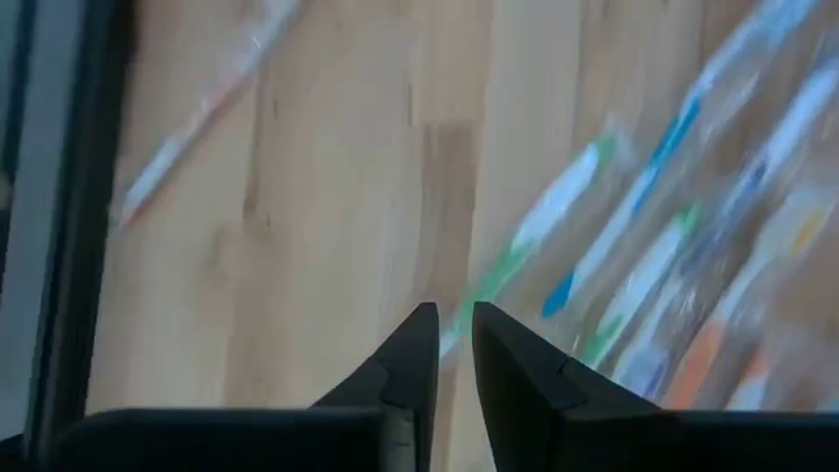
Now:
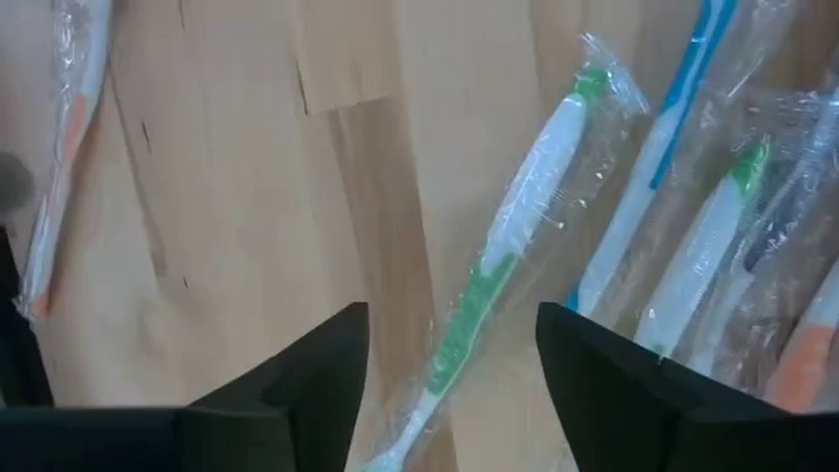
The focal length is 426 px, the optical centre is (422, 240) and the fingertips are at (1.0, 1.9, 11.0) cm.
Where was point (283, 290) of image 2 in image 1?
[350, 243]
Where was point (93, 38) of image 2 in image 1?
[265, 32]
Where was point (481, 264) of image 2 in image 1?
[511, 244]
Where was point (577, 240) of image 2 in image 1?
[581, 235]
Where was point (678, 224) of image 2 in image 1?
[644, 238]
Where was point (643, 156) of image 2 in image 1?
[630, 191]
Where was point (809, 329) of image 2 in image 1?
[711, 324]
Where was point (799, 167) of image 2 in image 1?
[714, 221]
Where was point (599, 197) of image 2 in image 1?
[599, 212]
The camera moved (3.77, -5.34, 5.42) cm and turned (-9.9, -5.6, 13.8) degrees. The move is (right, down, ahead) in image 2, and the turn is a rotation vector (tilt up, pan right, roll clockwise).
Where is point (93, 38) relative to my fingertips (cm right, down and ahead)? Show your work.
Match in image 1: (265, 32)
Lens distortion: small
Corrected for the turn = (265, 32) rotated by (9.9, 5.6, -13.8) degrees = (242, -14)
Parallax in x = 242 - 93 = 149 px
Pixels from centre = 242 - 422 = -180 px
Depth = (focal length * move right - pixels from centre * move ahead) / parallax = (426 * 3.77 - (-180) * 5.42) / 149 = (1606.02 - (-975.6)) / 149 = 2581.62 / 149 = 17.3 cm
Right of the camera ~ -13.5 cm
Down from the camera ~ -8.3 cm
From the fingertips = (right, down, depth) - fingertips = (-13.5, -8.3, 17.3) - (1.0, 1.9, 11.0) = (-14.5, -10.2, 6.3) cm
Is that point where the fingertips would close? no
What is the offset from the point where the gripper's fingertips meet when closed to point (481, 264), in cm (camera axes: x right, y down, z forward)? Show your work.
Match in image 1: (511, 244)
Lens distortion: small
Corrected for the turn = (511, 244) rotated by (9.9, 5.6, -13.8) degrees = (546, 142)
Parallax in y = 142 - 264 = -122 px
Pixels from centre = 142 - 240 = -98 px
Depth = (focal length * move down - pixels from centre * move ahead) / parallax = (426 * (-5.34) - (-98) * 5.42) / (-122) = (-2274.84 - (-531.16)) / (-122) = -1743.68 / (-122) = 14.3 cm
Right of the camera = (x - centre x) * depth / focal length = (481 - 422) * 14.3 / 426 = 2.0 cm
Down from the camera = (y - centre y) * depth / focal length = (264 - 240) * 14.3 / 426 = 0.8 cm
From the fingertips = (right, down, depth) - fingertips = (2.0, 0.8, 14.3) - (1.0, 1.9, 11.0) = (1.0, -1.1, 3.3) cm
Is that point where the fingertips would close? no
